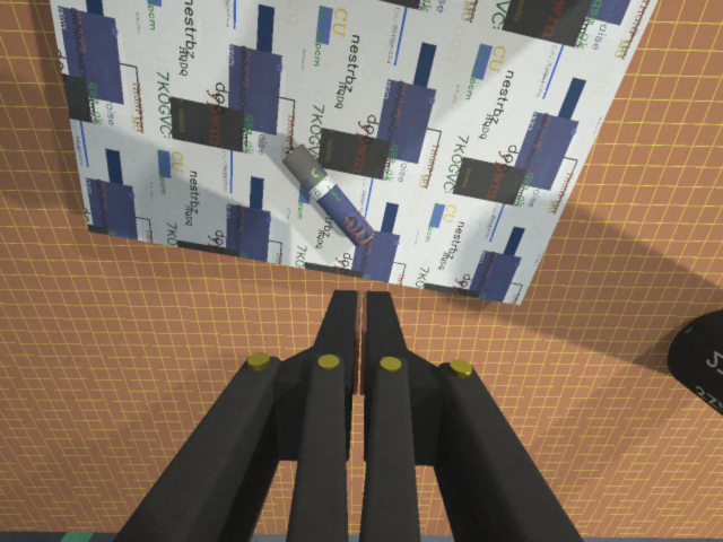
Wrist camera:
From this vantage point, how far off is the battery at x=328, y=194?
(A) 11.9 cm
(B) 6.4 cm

(A) 11.9 cm

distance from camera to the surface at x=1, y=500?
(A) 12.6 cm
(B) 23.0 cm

(B) 23.0 cm

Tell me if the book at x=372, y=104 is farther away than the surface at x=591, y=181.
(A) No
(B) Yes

(A) No

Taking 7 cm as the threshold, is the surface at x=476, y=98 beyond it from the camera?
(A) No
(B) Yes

(B) Yes

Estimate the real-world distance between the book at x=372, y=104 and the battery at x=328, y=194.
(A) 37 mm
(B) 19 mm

(A) 37 mm

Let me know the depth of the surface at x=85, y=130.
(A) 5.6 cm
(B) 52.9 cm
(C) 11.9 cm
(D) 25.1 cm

(C) 11.9 cm

